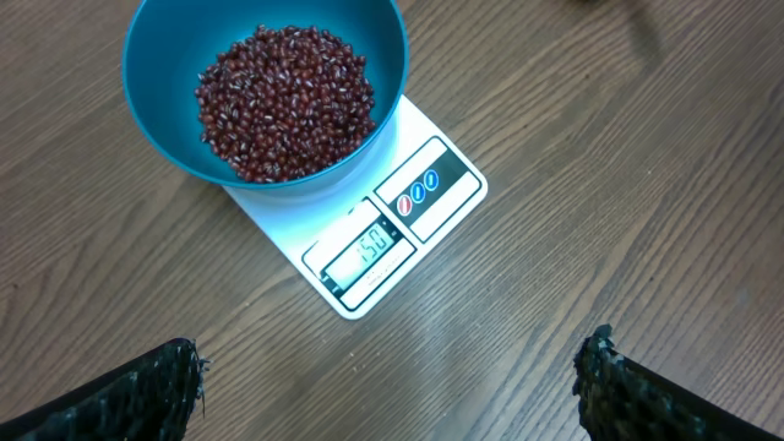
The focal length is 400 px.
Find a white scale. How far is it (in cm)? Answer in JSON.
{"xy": [355, 232], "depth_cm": 29.6}
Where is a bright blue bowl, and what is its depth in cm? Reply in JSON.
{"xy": [184, 30], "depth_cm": 26.6}
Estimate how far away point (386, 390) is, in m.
0.292
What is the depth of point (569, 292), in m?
0.311
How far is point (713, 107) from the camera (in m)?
0.349
